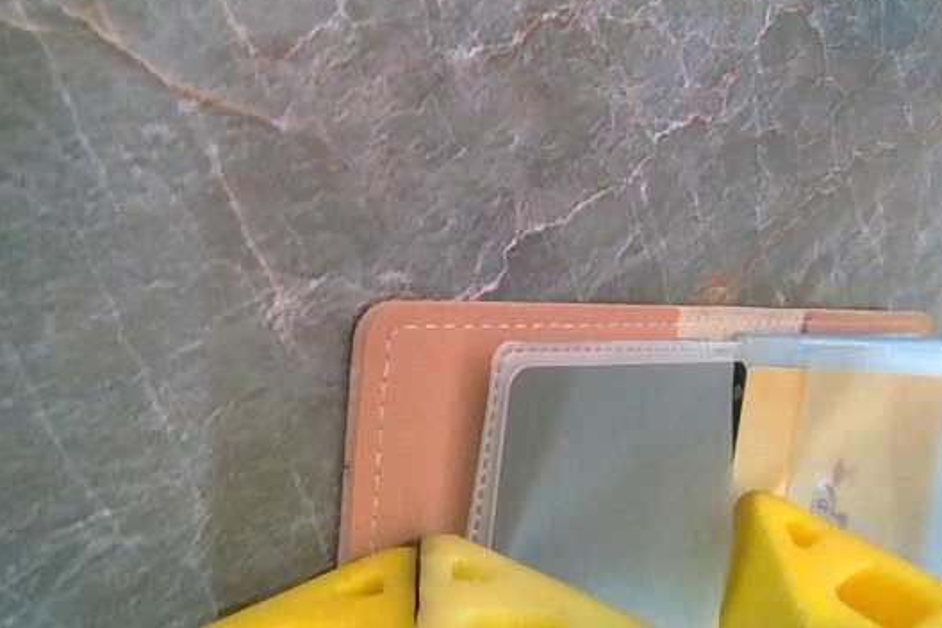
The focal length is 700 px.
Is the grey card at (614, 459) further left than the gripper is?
no
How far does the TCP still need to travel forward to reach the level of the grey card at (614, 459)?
24 mm
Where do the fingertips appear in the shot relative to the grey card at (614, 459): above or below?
below
